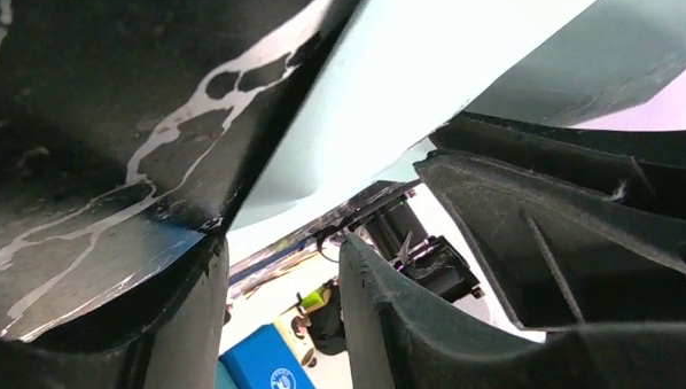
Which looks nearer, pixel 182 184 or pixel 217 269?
pixel 182 184

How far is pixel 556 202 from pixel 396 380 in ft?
0.373

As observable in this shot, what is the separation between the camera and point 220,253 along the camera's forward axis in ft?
0.412

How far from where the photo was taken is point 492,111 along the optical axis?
19.4 centimetres

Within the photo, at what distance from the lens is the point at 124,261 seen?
11.0 centimetres

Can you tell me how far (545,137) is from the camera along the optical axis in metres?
0.173

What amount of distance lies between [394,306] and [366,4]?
0.051 m

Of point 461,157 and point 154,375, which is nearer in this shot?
point 154,375

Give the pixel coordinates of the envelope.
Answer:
(452,20)

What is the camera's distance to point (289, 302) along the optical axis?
317.9 centimetres

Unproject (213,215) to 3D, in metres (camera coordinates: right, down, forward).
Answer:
(-0.032, 0.005, 0.121)

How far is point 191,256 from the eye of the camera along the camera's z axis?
0.112m

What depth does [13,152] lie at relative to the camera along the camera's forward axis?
0.140 feet

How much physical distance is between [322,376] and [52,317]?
10.530ft

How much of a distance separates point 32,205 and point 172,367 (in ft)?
0.112

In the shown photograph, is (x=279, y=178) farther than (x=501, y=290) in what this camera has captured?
No

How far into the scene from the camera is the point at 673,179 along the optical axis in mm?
171

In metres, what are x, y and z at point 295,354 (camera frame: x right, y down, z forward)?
(-0.301, 0.985, 3.094)
